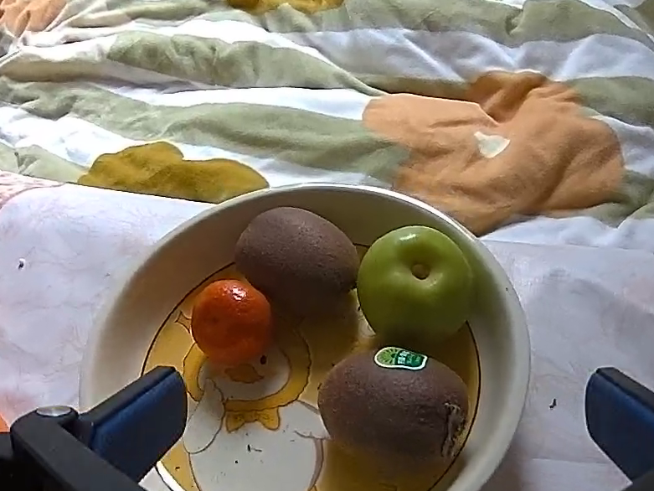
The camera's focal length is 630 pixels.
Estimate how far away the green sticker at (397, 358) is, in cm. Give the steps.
Actual size ≈ 2.1 cm
Opposite edges: (374, 356), (427, 361)
Apparent size = √((427 − 374)² + (361 − 356)²) = 53 px
Distance = focal length × actual size / apparent size = 630 × 2.1 / 53 = 25.0 cm
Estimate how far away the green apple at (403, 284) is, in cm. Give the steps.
Actual size ≈ 5.1 cm
Opposite edges: (357, 284), (473, 284)
Apparent size = 473 − 357 = 116 px
Distance = focal length × actual size / apparent size = 630 × 5.1 / 116 = 27.7 cm
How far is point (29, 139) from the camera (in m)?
0.780
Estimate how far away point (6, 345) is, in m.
0.314
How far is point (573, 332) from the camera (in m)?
0.296
